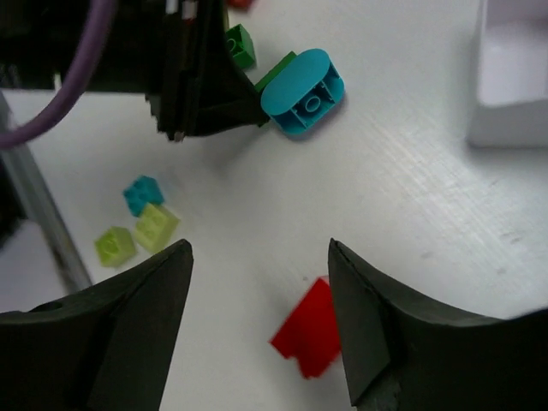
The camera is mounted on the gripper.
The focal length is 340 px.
Prompt: Which way, rightward or leftward in the camera's view, must the lime brick at (157,224) be slid to knock into the red lego at (306,337)?
(A) leftward
(B) rightward
Response: (B)

Prompt: Between the claim that the lime brick at (157,224) is further left than the red lego at (306,337) and the claim that the red lego at (306,337) is further left than the lime brick at (157,224), which is correct, the first claim or the second claim?
(A) the second claim
(B) the first claim
Response: (B)

